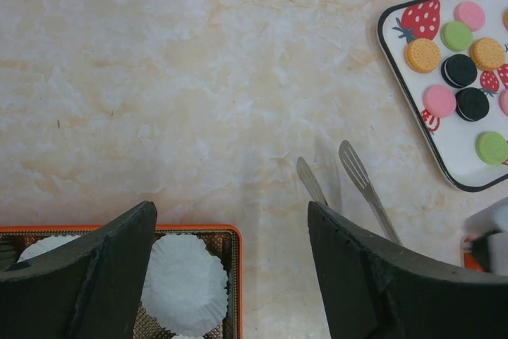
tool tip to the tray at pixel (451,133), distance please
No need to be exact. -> 0.39 meters.
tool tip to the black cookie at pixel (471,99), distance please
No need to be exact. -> 0.43 meters.
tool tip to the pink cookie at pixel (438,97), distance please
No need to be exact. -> 0.39 meters.
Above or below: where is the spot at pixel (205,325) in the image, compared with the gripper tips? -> Below.
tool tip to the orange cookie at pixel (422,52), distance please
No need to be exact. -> 0.40 meters.
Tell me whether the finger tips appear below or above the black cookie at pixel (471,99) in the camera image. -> Below.
